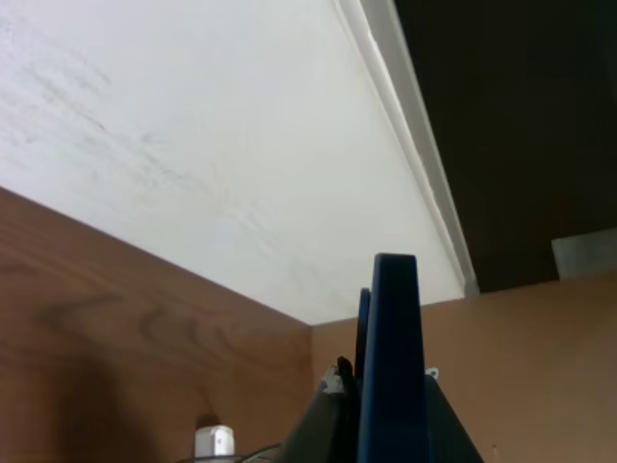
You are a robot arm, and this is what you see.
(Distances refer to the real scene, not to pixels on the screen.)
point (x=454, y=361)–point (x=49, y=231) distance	29.6 inches
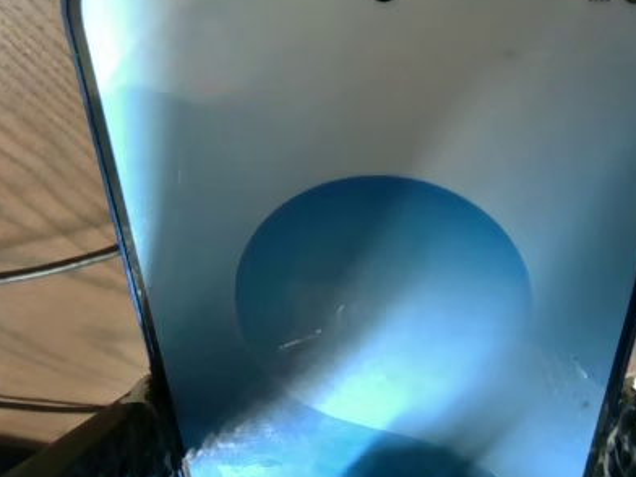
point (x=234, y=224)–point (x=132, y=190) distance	0.6 inches
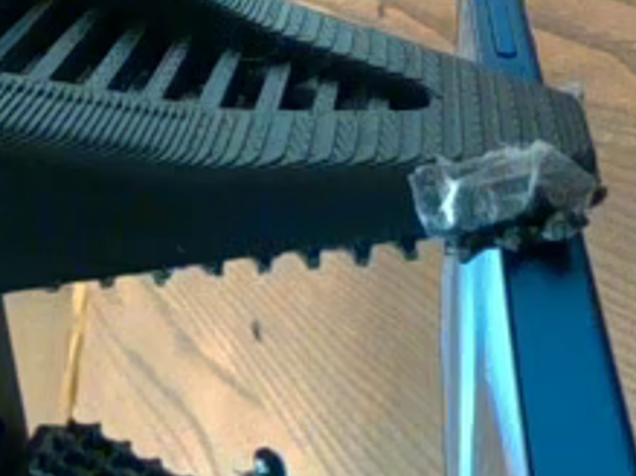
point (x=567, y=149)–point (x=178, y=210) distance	1.3 inches
